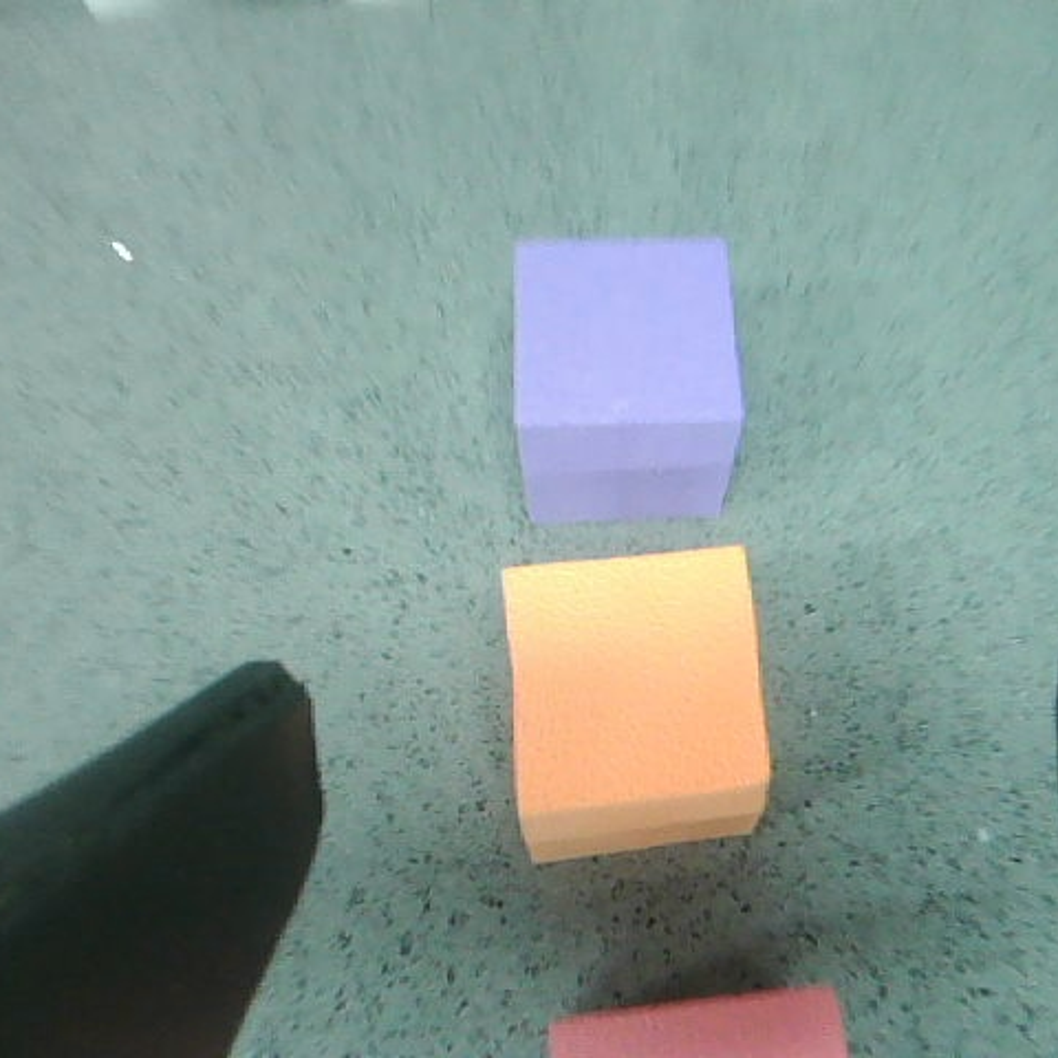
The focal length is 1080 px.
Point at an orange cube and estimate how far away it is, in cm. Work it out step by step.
Location: (633, 651)
Edges: (622, 559), (649, 844)
Size in the image = √((649 - 622)² + (844 - 559)²) = 286 px
Physical size ≈ 6.8 cm
Depth = focal length · physical size / size in the image = 1080 · 6.8 / 286 = 25.7 cm
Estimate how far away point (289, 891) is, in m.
0.102
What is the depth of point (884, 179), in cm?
41.1
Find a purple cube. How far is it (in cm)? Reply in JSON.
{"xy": [629, 406], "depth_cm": 28.6}
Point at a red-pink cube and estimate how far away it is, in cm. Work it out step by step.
Location: (785, 1023)
Edges: (558, 1021), (840, 1021)
Size in the image = 840 - 558 = 282 px
Physical size ≈ 5.7 cm
Depth = focal length · physical size / size in the image = 1080 · 5.7 / 282 = 21.8 cm
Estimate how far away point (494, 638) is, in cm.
31.8
